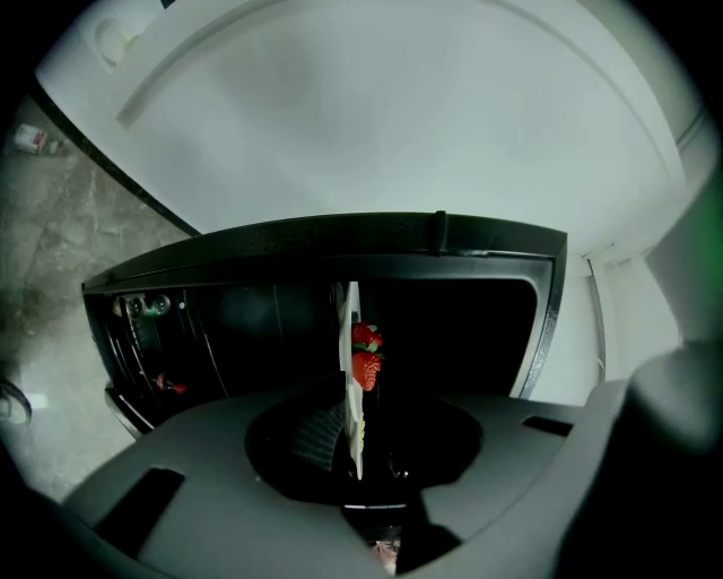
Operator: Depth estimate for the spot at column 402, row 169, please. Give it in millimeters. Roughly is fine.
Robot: 418
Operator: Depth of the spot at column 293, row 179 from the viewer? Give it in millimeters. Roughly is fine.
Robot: 448
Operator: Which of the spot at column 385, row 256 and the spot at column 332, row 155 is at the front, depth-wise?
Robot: spot at column 385, row 256
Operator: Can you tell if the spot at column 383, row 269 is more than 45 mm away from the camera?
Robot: yep
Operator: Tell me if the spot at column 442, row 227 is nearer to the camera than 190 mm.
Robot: yep
